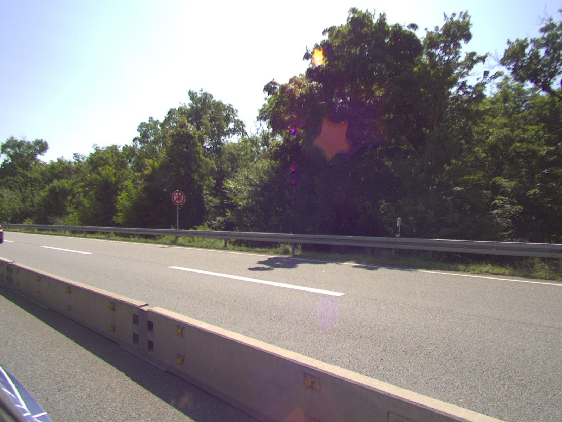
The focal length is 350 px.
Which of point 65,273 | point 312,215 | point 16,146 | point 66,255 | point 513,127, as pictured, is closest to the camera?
point 65,273

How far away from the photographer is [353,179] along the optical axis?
16.7m

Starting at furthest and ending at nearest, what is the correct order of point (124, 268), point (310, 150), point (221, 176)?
point (221, 176) → point (310, 150) → point (124, 268)

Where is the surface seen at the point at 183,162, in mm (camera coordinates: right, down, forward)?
(-8336, -4051, 30187)

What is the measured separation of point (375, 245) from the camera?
10765 millimetres

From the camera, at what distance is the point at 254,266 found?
1019 cm

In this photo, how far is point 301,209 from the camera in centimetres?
1735

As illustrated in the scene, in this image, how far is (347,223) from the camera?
17.9m

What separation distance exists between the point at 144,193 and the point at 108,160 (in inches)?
430

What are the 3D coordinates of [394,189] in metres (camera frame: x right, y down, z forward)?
(5.79, -1.08, 17.69)

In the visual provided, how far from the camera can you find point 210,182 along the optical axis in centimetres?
3205

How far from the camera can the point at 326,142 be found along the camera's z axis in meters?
17.3

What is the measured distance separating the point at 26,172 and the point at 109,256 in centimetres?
7480

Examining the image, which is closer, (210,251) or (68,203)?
(210,251)

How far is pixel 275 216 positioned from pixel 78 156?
63.2 metres

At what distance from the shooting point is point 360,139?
53.7 feet

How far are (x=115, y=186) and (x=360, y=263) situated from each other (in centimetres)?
3170

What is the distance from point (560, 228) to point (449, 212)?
397 inches

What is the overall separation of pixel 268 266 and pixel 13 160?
85765 mm

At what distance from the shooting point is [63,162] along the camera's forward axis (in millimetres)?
66322

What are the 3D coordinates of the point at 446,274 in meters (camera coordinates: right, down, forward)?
(3.96, 1.48, 8.25)

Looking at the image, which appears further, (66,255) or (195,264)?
(66,255)

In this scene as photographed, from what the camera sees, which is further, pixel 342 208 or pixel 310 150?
pixel 342 208
